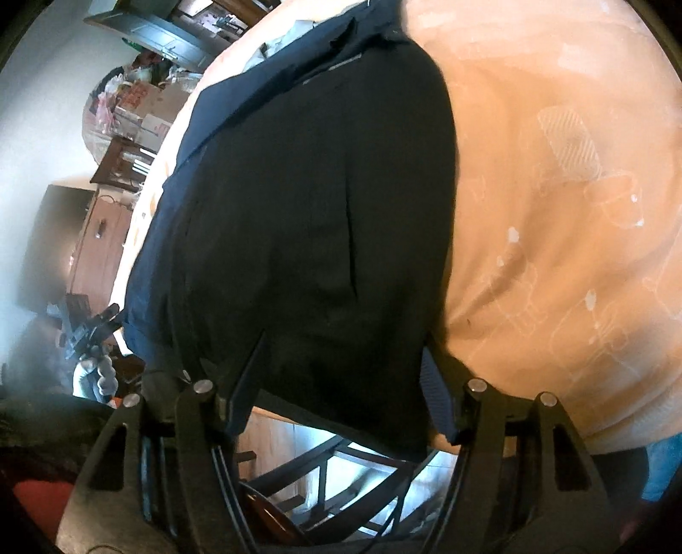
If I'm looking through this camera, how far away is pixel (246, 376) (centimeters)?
8.1 centimeters
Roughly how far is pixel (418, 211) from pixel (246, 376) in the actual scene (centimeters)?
10.1 centimeters
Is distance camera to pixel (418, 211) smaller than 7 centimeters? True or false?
false
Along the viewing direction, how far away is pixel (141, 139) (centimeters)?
138.3 centimeters
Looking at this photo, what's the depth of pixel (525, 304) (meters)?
0.081 meters
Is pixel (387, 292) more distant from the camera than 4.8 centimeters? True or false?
true
